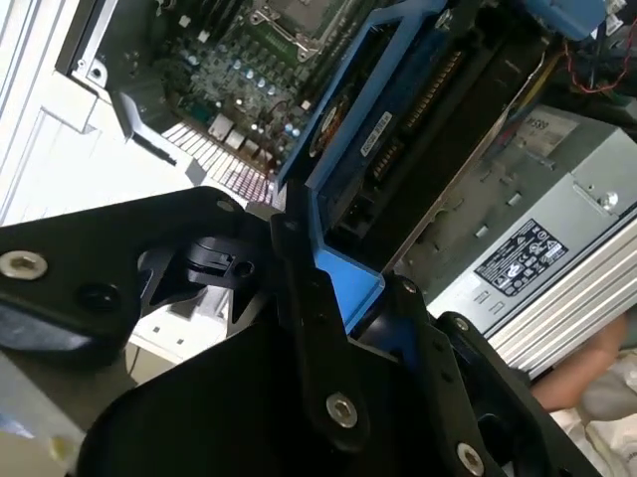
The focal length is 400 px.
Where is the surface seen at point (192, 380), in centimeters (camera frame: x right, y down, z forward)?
(-2.1, 2.4, 6.6)

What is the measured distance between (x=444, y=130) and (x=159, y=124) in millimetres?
272

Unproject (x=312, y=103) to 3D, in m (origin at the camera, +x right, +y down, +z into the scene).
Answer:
(-0.006, -0.138, 0.403)

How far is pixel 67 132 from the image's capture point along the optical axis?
17.77 inches

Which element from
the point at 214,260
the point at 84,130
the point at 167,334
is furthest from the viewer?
the point at 167,334

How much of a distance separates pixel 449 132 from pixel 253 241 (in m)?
0.066

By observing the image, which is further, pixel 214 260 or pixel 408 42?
pixel 408 42

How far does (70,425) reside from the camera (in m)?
0.057

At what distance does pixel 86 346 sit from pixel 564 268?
37.0 cm

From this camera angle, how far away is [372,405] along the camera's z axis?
0.076 meters

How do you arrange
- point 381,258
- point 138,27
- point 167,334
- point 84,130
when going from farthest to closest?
1. point 167,334
2. point 138,27
3. point 84,130
4. point 381,258

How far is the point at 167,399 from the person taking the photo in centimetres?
6.1

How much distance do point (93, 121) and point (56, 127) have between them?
223mm

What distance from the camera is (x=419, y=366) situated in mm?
86

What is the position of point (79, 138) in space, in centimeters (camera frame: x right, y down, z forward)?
(-27.8, -11.6, 45.4)

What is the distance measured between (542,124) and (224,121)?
30.0 cm

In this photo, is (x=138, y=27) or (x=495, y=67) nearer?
(x=495, y=67)

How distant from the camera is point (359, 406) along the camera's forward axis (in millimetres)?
67

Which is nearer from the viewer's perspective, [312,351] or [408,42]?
[312,351]

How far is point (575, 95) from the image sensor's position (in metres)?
0.356

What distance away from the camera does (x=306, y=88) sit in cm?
40.0

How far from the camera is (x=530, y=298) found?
35.0cm

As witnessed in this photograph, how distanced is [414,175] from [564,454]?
80 mm
